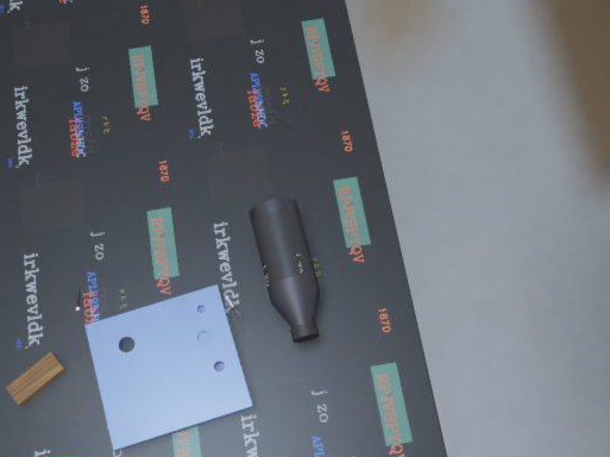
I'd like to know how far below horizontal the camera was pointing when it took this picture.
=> 71 degrees.
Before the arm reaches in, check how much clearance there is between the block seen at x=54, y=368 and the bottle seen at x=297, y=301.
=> 24.1 cm.
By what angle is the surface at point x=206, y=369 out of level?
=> 0 degrees.
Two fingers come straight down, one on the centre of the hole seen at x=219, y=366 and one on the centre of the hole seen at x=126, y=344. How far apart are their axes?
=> 10.7 cm.
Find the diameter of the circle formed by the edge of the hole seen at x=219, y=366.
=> 1.2 cm.
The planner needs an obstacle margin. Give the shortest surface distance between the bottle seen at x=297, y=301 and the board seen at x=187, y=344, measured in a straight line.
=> 5.2 cm.
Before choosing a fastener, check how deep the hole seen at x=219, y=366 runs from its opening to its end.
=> 1.4 cm.
